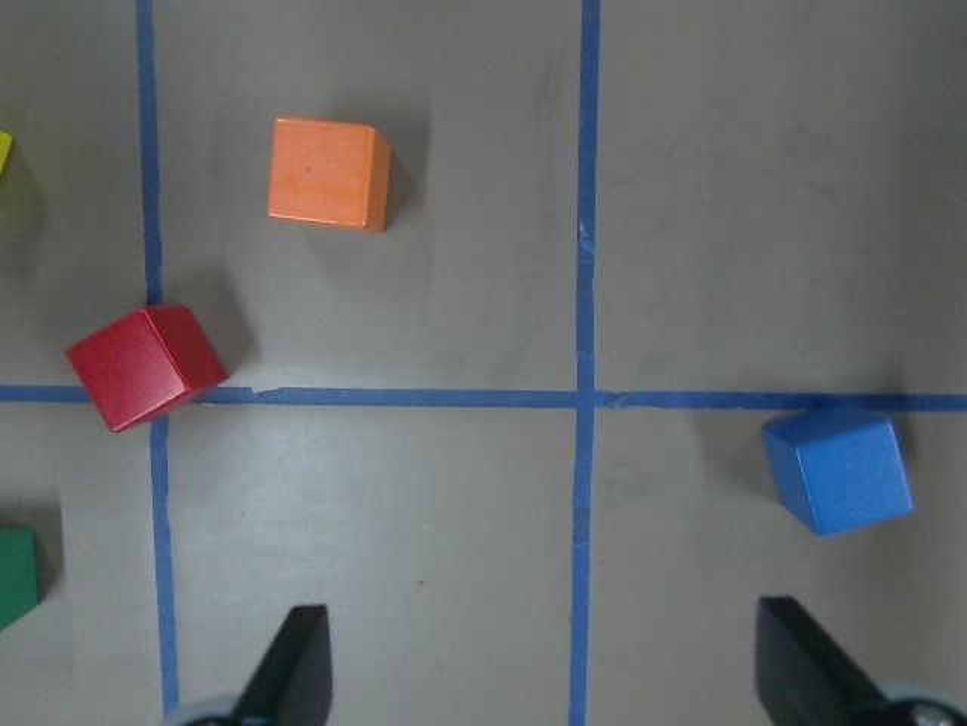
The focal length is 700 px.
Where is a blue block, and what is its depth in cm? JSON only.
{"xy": [834, 457], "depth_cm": 34.3}
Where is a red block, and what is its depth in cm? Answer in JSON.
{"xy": [145, 363], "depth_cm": 35.2}
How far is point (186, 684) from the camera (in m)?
0.424
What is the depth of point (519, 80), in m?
0.378
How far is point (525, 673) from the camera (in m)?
0.415
